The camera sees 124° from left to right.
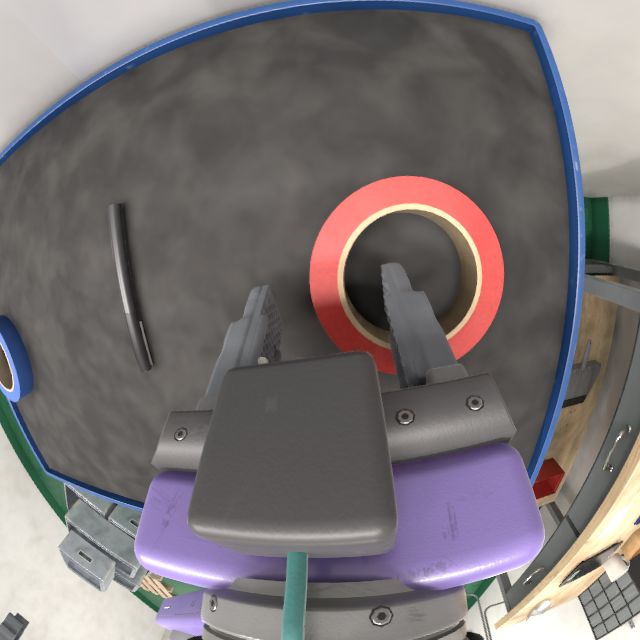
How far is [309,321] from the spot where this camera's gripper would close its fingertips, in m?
0.037

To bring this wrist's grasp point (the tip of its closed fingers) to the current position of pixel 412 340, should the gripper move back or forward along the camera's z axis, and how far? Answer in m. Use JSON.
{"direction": "back", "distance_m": 0.059}

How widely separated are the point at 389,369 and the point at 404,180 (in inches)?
4.16

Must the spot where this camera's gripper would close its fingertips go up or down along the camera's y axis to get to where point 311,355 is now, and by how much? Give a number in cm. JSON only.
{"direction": "down", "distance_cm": 3.6}

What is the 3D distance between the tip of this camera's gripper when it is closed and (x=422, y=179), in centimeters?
8.1

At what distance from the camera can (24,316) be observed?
8.56 inches

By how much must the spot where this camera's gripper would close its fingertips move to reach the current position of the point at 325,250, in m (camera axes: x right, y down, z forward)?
(-0.002, -0.024, -0.005)

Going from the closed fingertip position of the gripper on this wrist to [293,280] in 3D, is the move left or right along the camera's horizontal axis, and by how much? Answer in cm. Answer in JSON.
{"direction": "left", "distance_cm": 2.1}

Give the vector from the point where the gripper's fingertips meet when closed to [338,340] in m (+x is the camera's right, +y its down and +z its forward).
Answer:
(0.006, 0.024, 0.008)

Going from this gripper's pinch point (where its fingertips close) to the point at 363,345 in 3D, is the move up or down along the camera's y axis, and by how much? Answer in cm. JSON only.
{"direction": "down", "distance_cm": 2.7}

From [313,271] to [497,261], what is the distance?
105 millimetres

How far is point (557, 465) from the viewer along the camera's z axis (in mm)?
975

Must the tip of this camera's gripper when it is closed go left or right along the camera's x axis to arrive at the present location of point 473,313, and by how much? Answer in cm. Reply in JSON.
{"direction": "right", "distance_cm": 8.3}

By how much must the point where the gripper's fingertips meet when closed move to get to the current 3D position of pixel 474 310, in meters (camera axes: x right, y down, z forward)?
(0.084, 0.007, -0.003)

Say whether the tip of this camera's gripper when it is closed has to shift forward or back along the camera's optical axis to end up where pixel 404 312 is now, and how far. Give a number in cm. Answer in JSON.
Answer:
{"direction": "back", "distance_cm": 4.6}

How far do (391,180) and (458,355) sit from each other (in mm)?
106

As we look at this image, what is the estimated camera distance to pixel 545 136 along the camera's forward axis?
138 millimetres

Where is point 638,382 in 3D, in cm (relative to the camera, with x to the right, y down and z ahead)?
(72.0, 14.1, 38.0)

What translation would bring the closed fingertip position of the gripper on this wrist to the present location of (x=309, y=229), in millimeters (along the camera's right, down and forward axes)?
(-11, -42, 16)

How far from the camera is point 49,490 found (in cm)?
208.3
